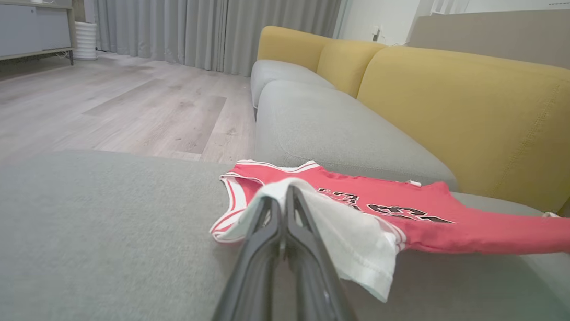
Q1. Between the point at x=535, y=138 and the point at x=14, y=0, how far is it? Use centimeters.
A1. 280.2 centimeters.

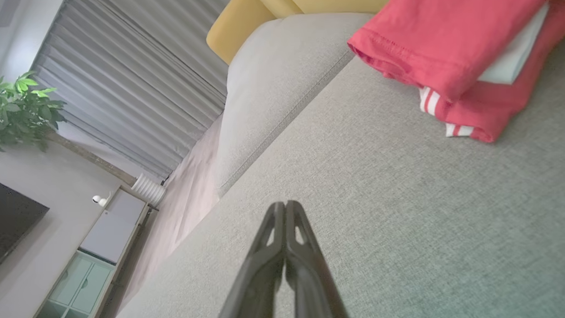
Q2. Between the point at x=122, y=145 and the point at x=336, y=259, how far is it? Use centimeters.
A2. 431.7 centimeters.

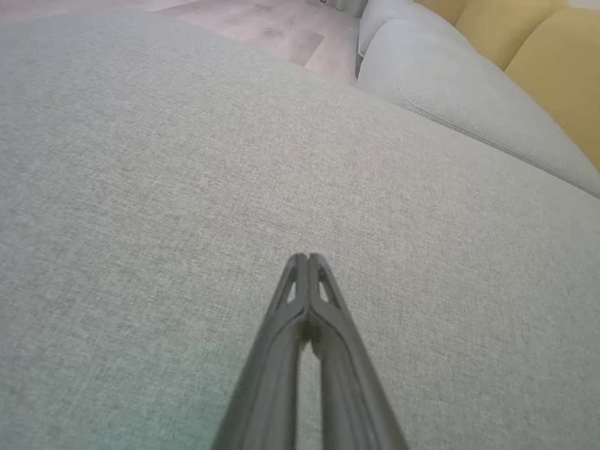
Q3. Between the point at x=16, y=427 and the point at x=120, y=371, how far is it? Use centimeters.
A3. 3.4 centimeters.

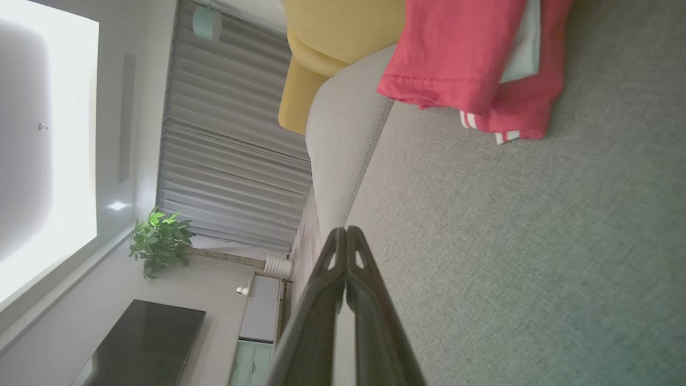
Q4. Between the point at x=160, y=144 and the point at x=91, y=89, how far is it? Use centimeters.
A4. 105.7 centimeters.

